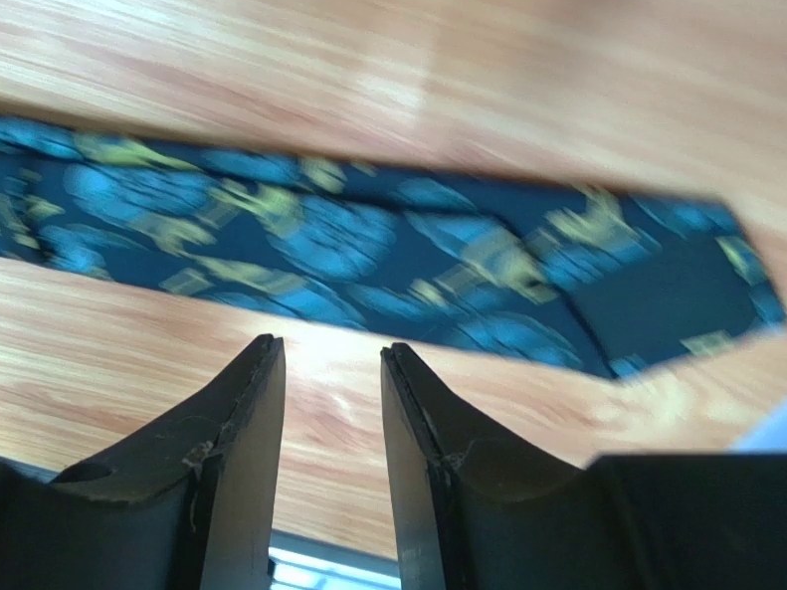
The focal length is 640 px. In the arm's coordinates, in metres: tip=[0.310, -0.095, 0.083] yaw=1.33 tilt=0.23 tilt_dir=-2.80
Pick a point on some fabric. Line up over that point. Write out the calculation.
Fabric: pixel (586, 279)
Spot straight below the gripper: (358, 203)
Error right in the image: about 0.074 m
Error up in the image: about -0.024 m
Image right, in the arm's axes = (cos(yaw), sin(yaw)) = (cos(1.33), sin(1.33)) = (0.238, 0.971)
Image up, in the arm's axes = (-sin(yaw), cos(yaw)) = (-0.971, 0.238)
Move = error right * image right + error up * image up = 0.074 * (0.238, 0.971) + (-0.024) * (-0.971, 0.238) = (0.041, 0.066) m
Target = tip + move = (0.310, -0.095) + (0.041, 0.066) = (0.351, -0.029) m
Length of the move = sqrt(0.041^2 + 0.066^2) = 0.078 m
Already lined up (within 0.02 m)? 0.078 >= 0.02, so no
